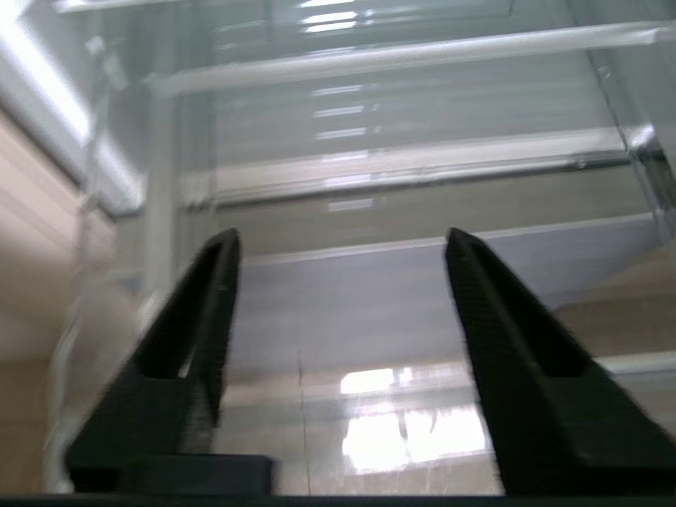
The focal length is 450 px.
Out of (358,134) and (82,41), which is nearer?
(82,41)

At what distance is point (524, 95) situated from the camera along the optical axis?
0.44 m

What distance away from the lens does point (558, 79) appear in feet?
1.45

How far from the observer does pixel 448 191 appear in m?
0.48

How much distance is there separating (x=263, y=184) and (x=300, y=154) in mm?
47

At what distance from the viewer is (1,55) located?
10.36 inches

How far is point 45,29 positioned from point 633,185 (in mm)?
515

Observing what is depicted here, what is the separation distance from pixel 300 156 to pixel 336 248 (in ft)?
0.31

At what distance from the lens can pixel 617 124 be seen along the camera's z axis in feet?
1.49

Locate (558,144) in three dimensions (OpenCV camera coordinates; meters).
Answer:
(0.209, -0.104, 0.452)

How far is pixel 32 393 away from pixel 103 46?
3.715 ft

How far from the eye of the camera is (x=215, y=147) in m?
0.41

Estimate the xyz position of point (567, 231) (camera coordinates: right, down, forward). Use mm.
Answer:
(216, -22, 453)

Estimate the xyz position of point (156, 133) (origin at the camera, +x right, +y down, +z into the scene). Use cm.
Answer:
(-14.9, -9.9, 36.7)

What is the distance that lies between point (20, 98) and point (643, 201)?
0.54 meters

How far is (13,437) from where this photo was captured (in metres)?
1.08

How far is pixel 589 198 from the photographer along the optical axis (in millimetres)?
470

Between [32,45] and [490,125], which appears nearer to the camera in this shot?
[32,45]

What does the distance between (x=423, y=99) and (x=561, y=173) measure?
16.8cm

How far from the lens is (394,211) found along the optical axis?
1.535ft

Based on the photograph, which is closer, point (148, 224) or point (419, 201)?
point (148, 224)
